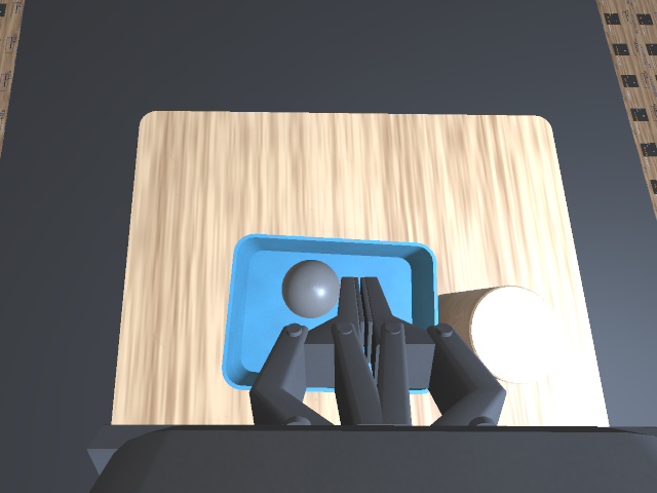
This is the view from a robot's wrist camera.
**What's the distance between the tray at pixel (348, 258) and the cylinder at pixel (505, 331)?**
Approximately 4.9 inches

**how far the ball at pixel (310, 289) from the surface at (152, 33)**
Approximately 11.3 inches

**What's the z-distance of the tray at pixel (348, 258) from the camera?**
Approximately 10.4 inches

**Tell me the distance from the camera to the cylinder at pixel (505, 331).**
Approximately 7.1 inches

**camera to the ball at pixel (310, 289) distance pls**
Approximately 8.4 inches

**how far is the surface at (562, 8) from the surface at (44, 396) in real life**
Approximately 23.3 inches

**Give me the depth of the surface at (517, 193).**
Approximately 11.4 inches

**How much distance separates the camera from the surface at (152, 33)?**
Approximately 11.8 inches

